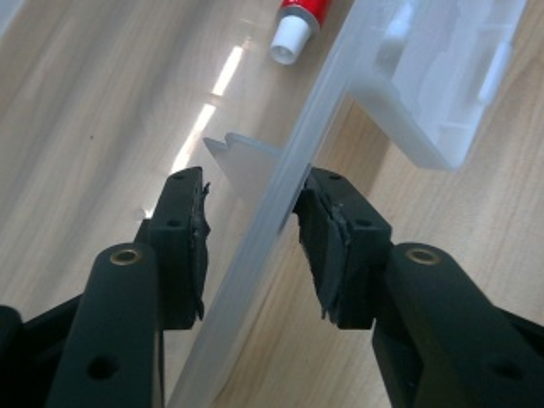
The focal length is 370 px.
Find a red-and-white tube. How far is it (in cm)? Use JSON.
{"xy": [291, 36], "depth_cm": 16.3}
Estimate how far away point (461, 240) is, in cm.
14.9
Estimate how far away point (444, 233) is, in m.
0.151
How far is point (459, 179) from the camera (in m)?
0.155
